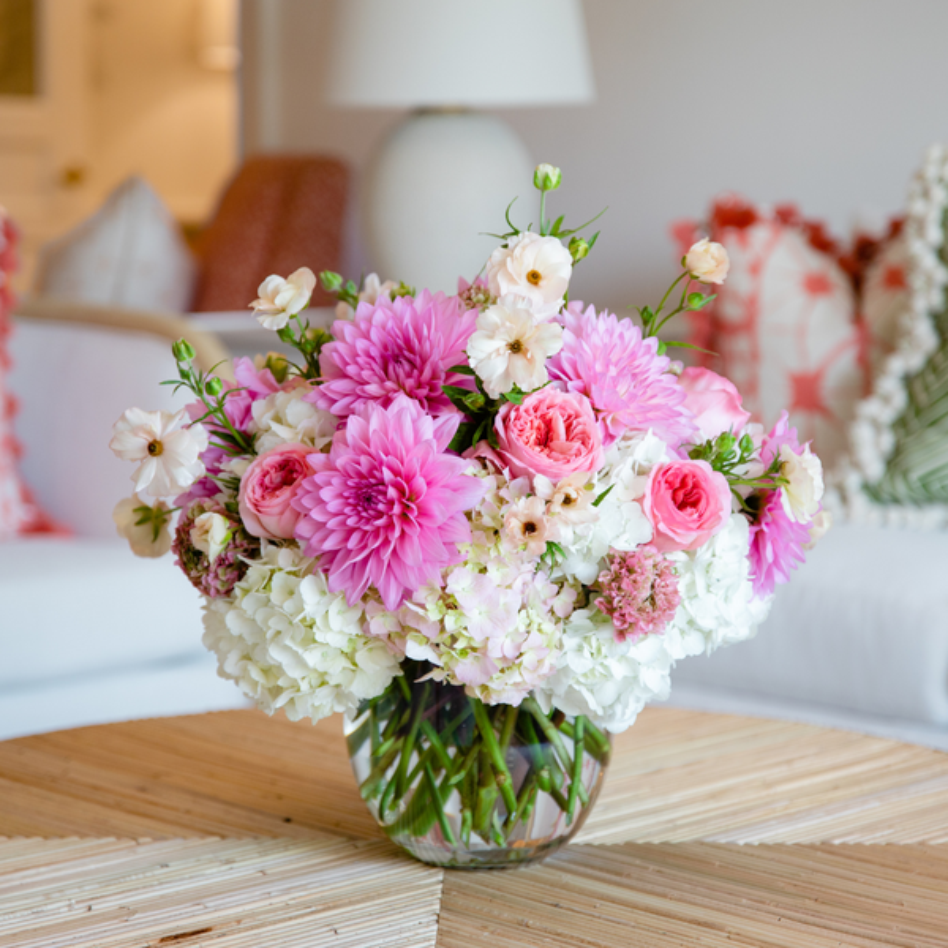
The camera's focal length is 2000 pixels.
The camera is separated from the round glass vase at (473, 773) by 125 centimetres.
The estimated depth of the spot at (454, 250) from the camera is 307 centimetres.
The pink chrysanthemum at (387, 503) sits 115 centimetres from the camera.
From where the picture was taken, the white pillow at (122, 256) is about 367 centimetres away.
